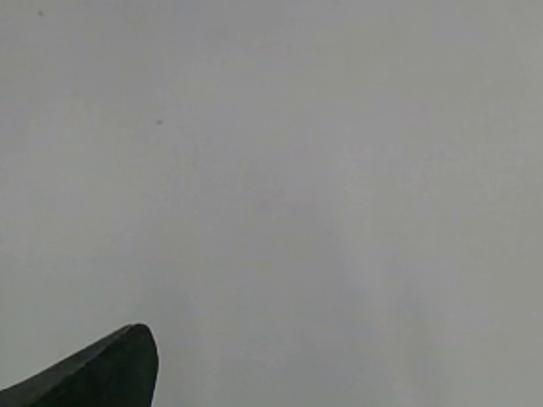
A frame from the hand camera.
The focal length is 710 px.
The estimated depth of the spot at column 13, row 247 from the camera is 406 millimetres.
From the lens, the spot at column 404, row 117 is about 489 millimetres away.
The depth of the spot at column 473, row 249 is 447 millimetres.
